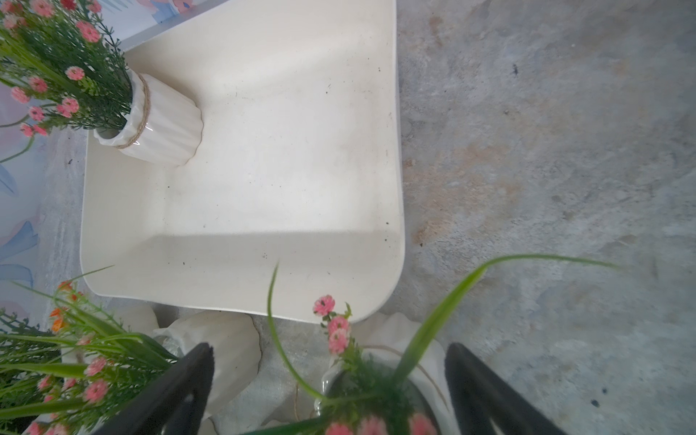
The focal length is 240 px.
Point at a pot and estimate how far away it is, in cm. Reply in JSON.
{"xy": [160, 135], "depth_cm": 27.6}
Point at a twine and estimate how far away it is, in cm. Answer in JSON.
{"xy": [146, 88], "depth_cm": 25.5}
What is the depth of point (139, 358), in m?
0.183
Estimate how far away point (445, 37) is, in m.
0.223
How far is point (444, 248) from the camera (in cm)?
21.0
